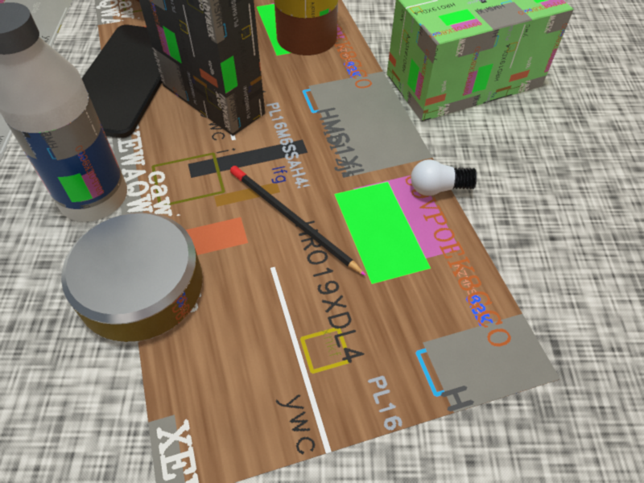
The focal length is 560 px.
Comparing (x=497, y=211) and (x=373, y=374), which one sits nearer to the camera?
(x=373, y=374)

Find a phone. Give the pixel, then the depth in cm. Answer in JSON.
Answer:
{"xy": [123, 80], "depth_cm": 49.8}

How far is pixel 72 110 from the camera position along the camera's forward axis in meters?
0.34

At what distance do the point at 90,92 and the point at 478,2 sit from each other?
339mm

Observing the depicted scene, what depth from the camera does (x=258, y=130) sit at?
474mm

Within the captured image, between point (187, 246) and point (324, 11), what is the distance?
0.27 meters

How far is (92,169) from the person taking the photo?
1.257 ft

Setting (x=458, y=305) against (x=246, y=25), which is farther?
(x=246, y=25)

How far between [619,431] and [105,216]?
376 millimetres

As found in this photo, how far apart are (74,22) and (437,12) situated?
1.200 ft

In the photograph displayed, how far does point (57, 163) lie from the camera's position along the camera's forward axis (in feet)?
1.20

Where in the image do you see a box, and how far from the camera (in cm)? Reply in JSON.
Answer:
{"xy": [472, 50], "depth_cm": 43.8}

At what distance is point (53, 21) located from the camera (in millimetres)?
1600

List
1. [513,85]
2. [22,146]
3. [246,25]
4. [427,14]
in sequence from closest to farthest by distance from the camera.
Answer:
1. [22,146]
2. [246,25]
3. [427,14]
4. [513,85]

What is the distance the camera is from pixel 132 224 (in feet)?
1.22

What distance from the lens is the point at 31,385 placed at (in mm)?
345

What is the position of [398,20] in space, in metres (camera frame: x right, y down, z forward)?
(0.064, -0.185, 0.464)

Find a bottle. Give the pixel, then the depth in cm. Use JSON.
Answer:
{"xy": [55, 121], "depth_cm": 34.1}

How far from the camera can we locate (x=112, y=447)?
0.32m

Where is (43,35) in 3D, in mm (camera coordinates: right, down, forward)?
(-783, -581, 1563)

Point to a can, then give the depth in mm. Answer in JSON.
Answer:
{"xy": [133, 277], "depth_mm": 348}
